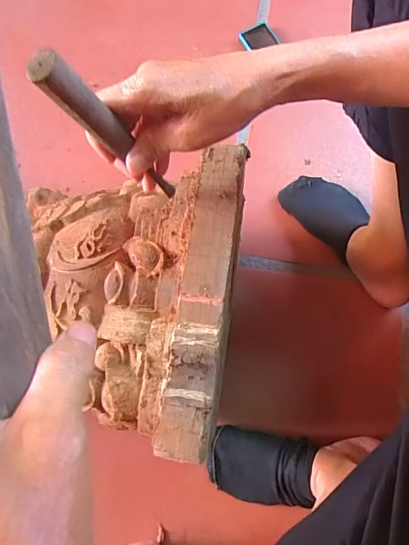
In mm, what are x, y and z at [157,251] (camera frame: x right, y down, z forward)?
(-45, -20, 381)

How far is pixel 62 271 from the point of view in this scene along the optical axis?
381 millimetres

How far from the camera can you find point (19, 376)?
0.163 m

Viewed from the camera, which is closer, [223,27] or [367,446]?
[367,446]

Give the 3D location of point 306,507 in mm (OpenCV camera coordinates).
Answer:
(126, 290, 492)

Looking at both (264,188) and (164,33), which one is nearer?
(264,188)

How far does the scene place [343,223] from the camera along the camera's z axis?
0.547m

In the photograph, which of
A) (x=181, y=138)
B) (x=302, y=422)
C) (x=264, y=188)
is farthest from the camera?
(x=264, y=188)

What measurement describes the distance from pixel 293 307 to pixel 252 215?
0.153 m

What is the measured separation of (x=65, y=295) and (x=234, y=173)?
0.198 meters

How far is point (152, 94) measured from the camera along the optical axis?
259mm

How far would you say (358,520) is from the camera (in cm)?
27.9

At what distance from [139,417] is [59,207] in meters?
0.234

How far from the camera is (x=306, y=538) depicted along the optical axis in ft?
0.959

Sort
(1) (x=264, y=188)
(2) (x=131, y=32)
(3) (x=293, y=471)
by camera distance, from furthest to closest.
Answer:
1. (2) (x=131, y=32)
2. (1) (x=264, y=188)
3. (3) (x=293, y=471)

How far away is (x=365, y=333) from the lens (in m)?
0.569

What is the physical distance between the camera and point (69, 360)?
16.8cm

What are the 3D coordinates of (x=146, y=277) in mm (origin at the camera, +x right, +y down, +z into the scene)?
(-54, 5, 375)

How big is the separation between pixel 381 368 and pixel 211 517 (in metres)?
0.302

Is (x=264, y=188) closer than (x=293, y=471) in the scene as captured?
No

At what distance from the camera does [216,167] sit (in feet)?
1.254

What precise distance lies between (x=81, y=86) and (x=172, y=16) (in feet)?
1.963

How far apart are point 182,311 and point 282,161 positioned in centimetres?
36.2
